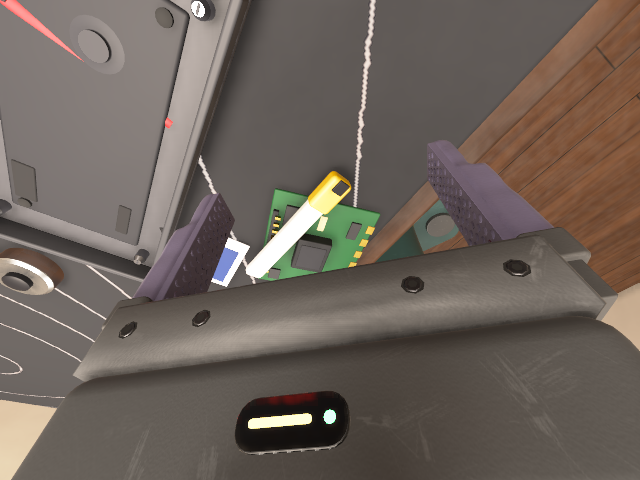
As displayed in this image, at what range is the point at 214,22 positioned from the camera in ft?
0.788

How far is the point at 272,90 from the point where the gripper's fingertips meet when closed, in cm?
19.4

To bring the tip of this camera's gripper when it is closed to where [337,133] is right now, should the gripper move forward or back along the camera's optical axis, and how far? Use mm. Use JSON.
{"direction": "forward", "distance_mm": 167}

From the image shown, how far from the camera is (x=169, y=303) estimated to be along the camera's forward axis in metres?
0.074

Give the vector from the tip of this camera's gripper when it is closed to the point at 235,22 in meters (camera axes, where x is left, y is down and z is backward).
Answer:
(0.068, -0.144, -0.070)

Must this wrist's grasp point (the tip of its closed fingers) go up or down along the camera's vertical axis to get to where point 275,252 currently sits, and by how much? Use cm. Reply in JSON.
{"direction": "down", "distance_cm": 4.8}

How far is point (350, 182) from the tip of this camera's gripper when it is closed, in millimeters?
216

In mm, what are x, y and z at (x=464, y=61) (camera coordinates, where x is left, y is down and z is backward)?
(-143, -176, -271)

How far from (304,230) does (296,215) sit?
2.5cm

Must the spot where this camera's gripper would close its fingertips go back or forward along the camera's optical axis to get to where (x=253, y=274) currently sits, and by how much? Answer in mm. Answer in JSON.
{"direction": "forward", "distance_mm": 267}

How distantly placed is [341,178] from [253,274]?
198 mm

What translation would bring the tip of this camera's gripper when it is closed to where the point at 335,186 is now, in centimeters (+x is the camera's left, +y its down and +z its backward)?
(-1.8, -3.4, -17.9)

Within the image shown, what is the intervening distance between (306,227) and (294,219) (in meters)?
0.021

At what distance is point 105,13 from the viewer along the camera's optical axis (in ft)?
0.764

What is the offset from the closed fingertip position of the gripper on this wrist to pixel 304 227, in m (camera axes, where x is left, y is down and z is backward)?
(0.022, 0.013, -0.222)

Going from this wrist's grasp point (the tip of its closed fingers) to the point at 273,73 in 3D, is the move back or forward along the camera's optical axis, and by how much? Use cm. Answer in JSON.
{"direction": "forward", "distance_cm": 12.8}

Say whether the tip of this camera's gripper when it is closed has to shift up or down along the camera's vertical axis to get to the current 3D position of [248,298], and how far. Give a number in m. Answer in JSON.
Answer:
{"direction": "down", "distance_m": 0.044}

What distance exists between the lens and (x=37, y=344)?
2.022 ft

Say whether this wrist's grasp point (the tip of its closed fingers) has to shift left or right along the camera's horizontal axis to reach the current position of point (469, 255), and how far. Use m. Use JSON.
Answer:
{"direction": "right", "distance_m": 0.032}

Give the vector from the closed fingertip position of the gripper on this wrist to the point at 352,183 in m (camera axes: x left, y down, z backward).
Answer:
(-0.041, -0.044, -0.208)
